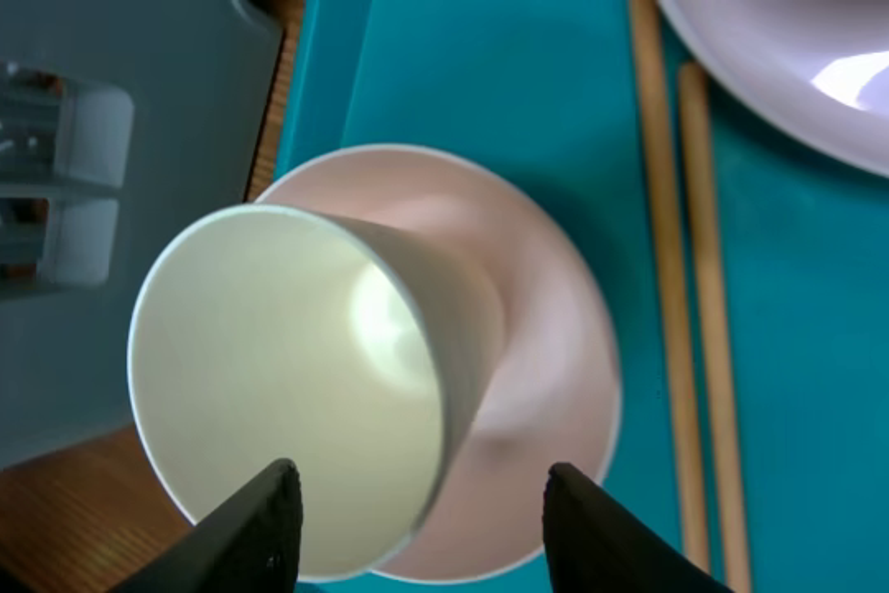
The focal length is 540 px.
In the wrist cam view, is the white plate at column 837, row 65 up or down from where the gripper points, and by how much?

up by 68 mm

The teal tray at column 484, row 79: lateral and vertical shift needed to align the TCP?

right by 20 mm; up by 63 mm

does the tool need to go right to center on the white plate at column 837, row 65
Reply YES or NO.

YES

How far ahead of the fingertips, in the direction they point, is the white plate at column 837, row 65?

~72 mm

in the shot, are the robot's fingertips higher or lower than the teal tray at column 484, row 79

lower

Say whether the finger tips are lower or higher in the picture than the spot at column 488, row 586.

higher

